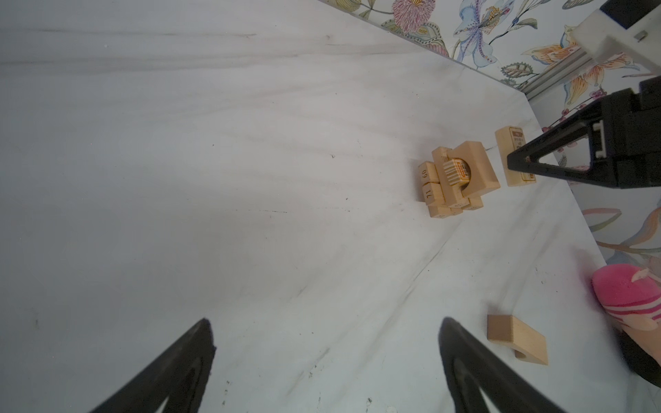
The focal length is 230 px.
camera-to-printed wood block at (505, 146) distance (cm): 24.9
camera-to-tower at (454, 182) distance (cm): 27.8
range delta the loose arched wood block at (518, 337) minus the spot at pixel (146, 148) (cm): 6.2
depth offset the spot at pixel (369, 45) relative to the spot at pixel (480, 302) (cm): 10.2
the spot at pixel (158, 106)-to-spot at pixel (320, 32) depth gap (cm): 14.0
